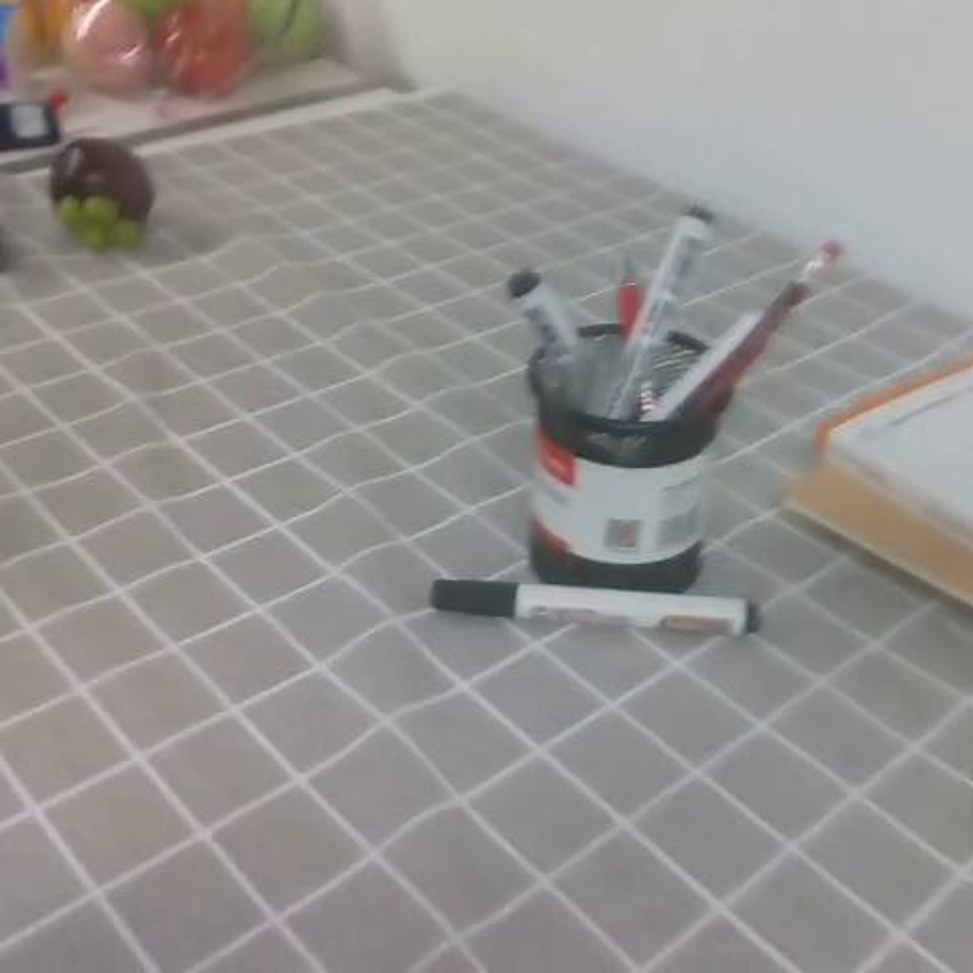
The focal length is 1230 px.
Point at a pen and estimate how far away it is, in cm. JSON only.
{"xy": [595, 605], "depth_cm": 51.9}
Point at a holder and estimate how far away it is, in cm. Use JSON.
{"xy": [619, 485], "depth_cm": 50.0}
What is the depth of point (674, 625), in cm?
51.9
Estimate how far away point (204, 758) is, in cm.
44.6
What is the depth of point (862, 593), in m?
0.55
